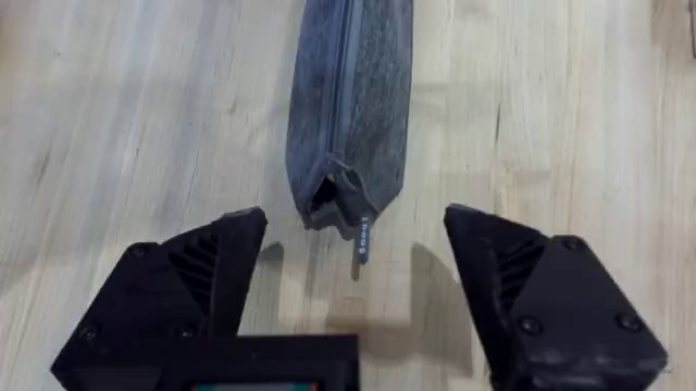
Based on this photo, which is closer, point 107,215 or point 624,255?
point 107,215

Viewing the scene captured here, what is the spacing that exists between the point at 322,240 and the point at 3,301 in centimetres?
21.8

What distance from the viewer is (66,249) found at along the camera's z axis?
27.8 cm

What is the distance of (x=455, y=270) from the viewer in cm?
29.8

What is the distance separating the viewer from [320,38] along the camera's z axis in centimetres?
24.2

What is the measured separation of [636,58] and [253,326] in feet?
1.271

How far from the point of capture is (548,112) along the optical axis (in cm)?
33.0

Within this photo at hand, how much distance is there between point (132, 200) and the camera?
0.288m

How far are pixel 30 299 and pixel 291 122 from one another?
0.215m

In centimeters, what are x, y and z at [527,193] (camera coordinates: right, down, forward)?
(13.9, 0.3, 31.5)

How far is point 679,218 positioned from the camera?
0.322 metres

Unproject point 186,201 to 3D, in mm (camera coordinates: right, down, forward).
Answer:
(-121, 9, 291)

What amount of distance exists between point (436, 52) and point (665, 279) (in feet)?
0.839

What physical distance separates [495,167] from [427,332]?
0.138 m

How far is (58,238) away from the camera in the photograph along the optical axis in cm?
27.9

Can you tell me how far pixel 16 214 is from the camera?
0.279 metres

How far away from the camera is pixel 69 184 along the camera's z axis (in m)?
0.286

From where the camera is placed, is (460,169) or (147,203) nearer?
(147,203)

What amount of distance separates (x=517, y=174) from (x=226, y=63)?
0.808 feet

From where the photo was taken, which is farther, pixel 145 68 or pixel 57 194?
pixel 145 68

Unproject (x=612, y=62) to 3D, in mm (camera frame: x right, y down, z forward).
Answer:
(225, -111, 344)
